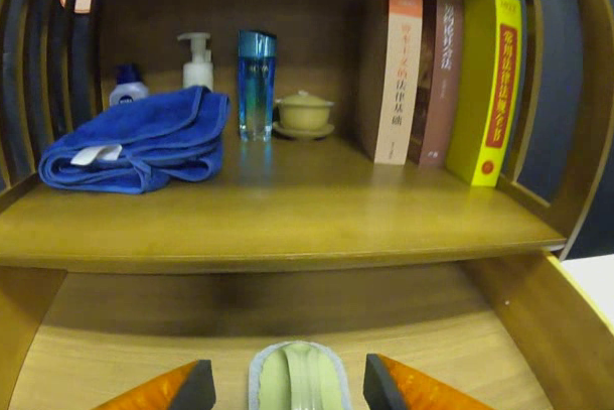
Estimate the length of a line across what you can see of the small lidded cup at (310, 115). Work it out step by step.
Physical size ≈ 7.3 cm
Opposite edges: (278, 114), (331, 116)
Size in the image = √((331 - 278)² + (116 - 114)²) = 53 px
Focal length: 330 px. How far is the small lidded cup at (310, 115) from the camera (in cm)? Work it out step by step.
Depth = focal length × physical size / size in the image = 330 × 7.3 / 53 = 45.5 cm
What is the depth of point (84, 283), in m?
0.339
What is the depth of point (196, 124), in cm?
30.6
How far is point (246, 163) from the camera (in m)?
0.362
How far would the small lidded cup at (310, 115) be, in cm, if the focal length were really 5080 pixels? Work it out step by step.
Depth = focal length × physical size / size in the image = 5080 × 7.3 / 53 = 699.7 cm
